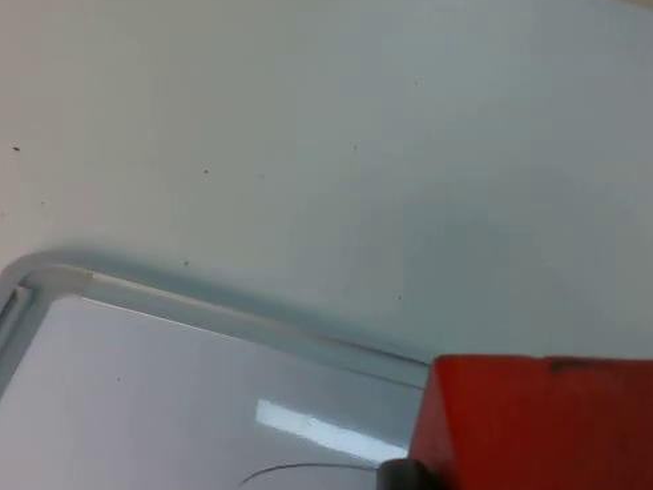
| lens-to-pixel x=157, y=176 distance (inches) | 12.9 |
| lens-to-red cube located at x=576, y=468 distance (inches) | 4.3 |
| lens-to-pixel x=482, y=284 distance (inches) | 12.7 |
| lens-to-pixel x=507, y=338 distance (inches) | 11.9 |
